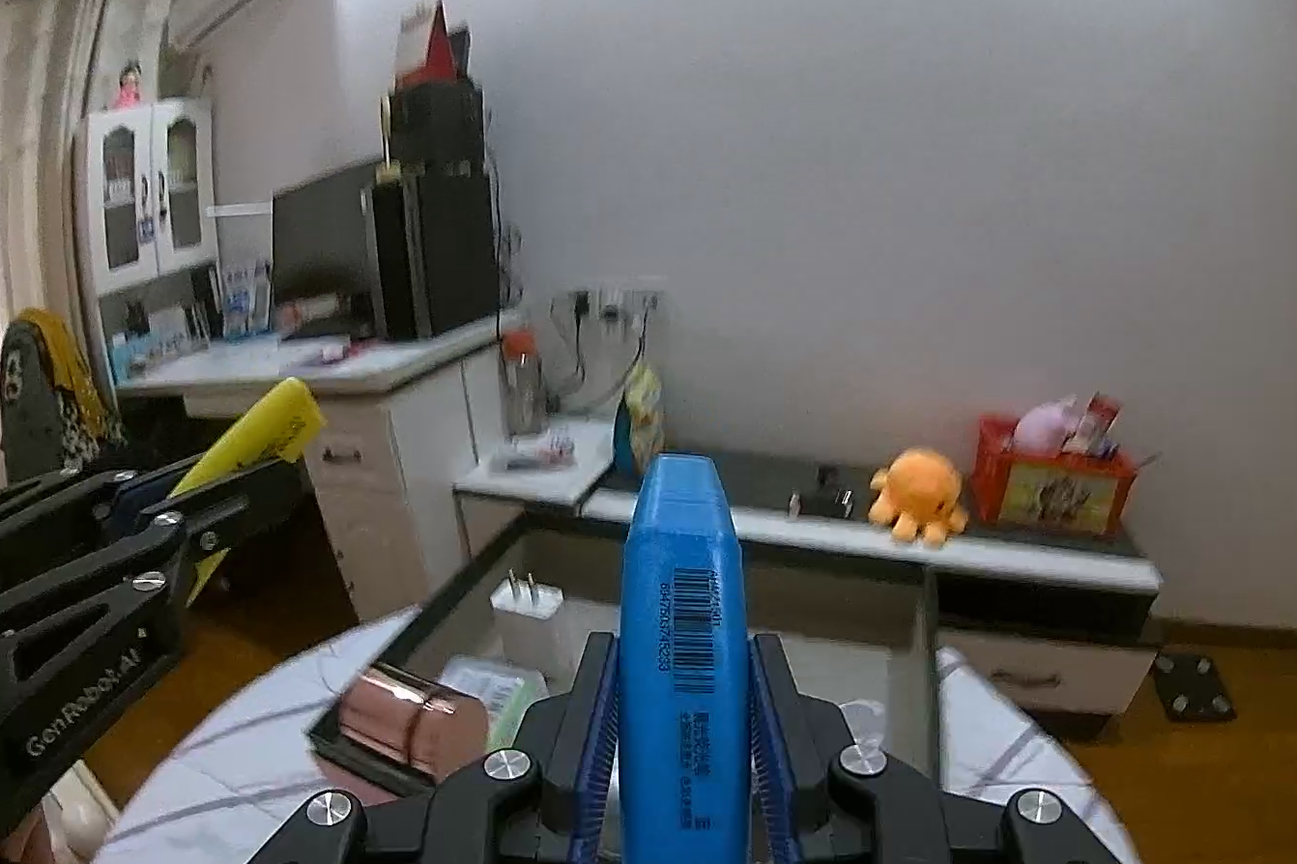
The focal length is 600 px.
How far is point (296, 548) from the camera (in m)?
1.818
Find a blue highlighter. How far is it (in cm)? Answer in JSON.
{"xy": [682, 575], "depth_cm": 12.2}
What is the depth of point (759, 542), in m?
0.373
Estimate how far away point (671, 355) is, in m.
1.343
